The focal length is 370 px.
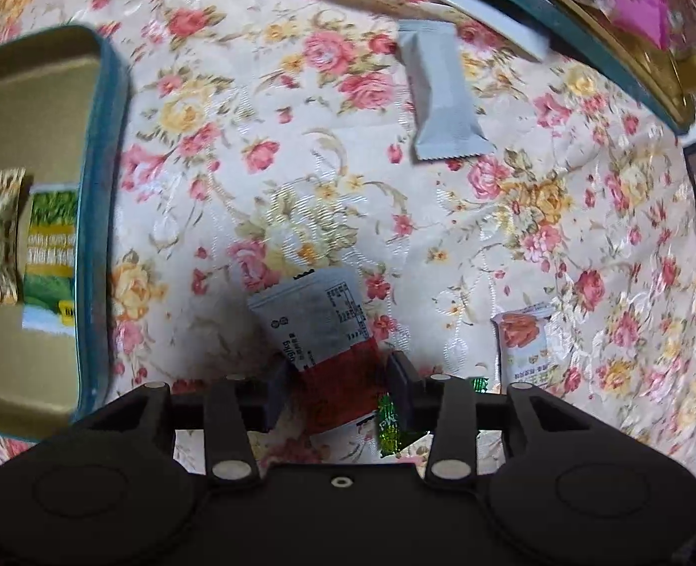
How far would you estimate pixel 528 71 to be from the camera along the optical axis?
0.175 metres

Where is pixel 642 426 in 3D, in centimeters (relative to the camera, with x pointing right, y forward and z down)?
(23.1, 20.6, 11.4)

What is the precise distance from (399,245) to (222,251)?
0.267 ft

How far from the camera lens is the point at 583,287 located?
0.188 metres

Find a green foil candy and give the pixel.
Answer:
(389, 427)

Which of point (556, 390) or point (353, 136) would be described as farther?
point (556, 390)

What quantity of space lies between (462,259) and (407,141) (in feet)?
0.212

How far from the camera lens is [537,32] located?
16.6cm

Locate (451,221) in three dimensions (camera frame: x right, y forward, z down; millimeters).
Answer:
(51, 174, -30)

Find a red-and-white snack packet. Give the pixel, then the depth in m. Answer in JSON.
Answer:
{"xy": [320, 338], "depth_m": 0.155}

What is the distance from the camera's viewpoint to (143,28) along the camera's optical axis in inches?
5.72

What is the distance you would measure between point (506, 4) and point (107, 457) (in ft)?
0.881

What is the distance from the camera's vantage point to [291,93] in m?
0.161

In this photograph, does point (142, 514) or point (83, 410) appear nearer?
point (142, 514)

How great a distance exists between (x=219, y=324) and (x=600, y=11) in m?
0.240

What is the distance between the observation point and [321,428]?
0.542ft

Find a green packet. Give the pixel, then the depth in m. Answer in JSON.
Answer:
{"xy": [50, 258], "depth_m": 0.133}

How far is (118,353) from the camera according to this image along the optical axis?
15.1cm

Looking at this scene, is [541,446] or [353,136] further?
[353,136]

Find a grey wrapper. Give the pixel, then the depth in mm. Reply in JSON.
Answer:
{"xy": [439, 98], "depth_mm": 152}

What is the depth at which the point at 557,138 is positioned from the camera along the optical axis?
0.180 metres
